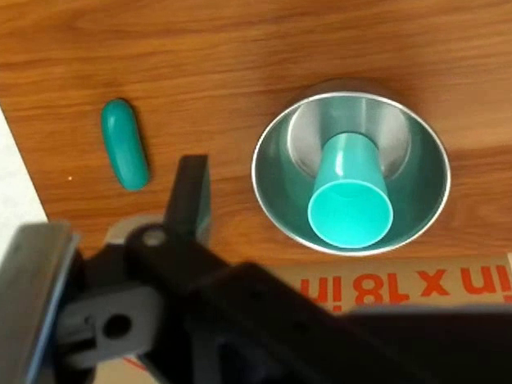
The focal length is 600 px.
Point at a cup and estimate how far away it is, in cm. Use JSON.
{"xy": [351, 207], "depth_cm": 35.6}
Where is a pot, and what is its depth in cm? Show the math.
Pixel: (276, 191)
Edges: (251, 173), (450, 173)
Apparent span = 450 - 251 = 199 px
Physical span ≈ 12.0 cm
Depth = focal length * physical span / apparent span = 600 * 12.0 / 199 = 36.2 cm
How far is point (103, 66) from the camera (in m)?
0.412
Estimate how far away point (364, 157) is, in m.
0.377
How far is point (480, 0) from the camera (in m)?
0.362
